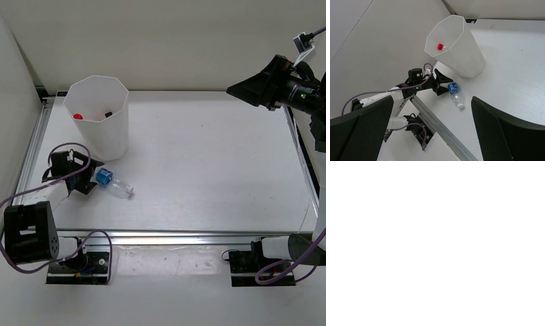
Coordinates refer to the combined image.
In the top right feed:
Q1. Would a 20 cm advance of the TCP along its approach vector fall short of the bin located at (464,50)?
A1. yes

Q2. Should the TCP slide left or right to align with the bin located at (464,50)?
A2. right

